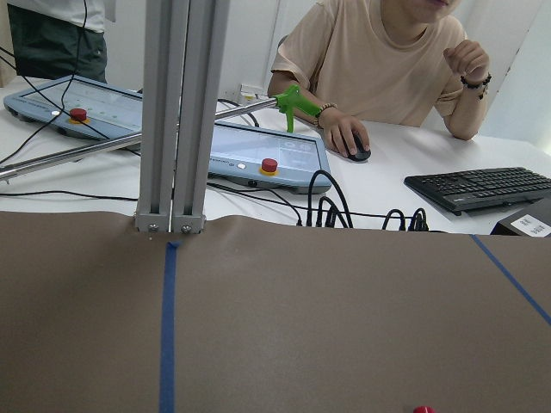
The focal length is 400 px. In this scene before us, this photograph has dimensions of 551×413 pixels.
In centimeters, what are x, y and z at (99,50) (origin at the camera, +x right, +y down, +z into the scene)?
(-56.6, -49.8, 127.4)

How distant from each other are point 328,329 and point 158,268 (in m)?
0.167

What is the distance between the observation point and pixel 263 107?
2.894 ft

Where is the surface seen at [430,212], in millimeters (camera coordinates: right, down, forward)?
(310, 14, 798)

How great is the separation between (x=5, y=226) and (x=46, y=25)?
102.8cm

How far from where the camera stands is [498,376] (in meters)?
0.350

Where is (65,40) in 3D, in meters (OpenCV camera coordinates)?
(-0.627, -0.494, 1.184)

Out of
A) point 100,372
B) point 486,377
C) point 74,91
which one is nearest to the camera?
point 100,372

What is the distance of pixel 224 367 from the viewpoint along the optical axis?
0.994 ft

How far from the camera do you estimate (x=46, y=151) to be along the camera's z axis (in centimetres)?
70.1

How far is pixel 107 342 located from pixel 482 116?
1203 mm

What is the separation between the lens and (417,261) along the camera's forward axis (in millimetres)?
472

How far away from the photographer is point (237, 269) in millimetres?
395

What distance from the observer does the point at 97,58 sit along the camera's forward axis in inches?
50.44

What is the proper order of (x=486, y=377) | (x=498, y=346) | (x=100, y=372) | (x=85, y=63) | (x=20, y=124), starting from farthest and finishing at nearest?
(x=85, y=63)
(x=20, y=124)
(x=498, y=346)
(x=486, y=377)
(x=100, y=372)

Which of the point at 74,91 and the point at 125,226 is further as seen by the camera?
the point at 74,91

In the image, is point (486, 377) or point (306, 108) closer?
point (486, 377)

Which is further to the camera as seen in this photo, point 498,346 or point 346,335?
point 498,346

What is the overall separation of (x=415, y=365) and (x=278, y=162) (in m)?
0.505

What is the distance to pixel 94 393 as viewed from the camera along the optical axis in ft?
0.877

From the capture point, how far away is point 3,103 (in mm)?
767

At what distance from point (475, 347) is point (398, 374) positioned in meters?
0.098

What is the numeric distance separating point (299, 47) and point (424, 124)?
0.483 meters
